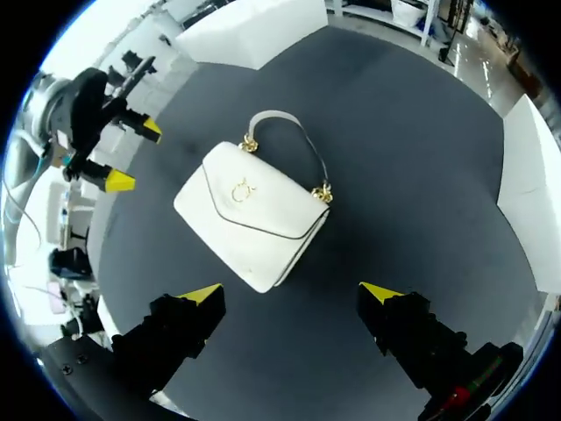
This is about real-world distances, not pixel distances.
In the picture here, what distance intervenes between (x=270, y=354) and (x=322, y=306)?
0.410 ft

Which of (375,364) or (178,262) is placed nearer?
(375,364)

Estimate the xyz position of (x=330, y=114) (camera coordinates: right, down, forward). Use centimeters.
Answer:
(6.7, -17.5, 27.5)

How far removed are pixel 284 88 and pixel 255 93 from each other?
6.3 cm

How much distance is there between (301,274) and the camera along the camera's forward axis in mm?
250

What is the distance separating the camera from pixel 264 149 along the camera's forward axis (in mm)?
292

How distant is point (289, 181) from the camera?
0.224 m

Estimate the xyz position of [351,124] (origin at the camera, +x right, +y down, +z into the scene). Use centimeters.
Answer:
(10.1, -15.3, 26.4)

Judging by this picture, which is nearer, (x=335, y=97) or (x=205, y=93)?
(x=335, y=97)

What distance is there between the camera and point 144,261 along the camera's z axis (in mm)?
335

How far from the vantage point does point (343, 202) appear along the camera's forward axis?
251 millimetres

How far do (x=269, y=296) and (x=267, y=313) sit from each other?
0.028 meters

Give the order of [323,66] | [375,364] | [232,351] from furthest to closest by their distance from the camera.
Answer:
[323,66]
[232,351]
[375,364]

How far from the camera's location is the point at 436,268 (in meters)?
0.203

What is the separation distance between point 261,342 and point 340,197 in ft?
0.841

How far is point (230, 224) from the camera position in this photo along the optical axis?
22.5 cm

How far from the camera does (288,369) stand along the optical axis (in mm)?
229

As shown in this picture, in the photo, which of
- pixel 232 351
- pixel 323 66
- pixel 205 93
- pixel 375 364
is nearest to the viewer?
pixel 375 364

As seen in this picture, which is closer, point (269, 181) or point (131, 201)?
point (269, 181)

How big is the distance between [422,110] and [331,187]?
0.243 metres

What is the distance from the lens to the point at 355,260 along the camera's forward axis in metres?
0.236

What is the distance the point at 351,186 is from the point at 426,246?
144 millimetres

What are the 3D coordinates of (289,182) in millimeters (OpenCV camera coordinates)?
(-1, -42, 223)
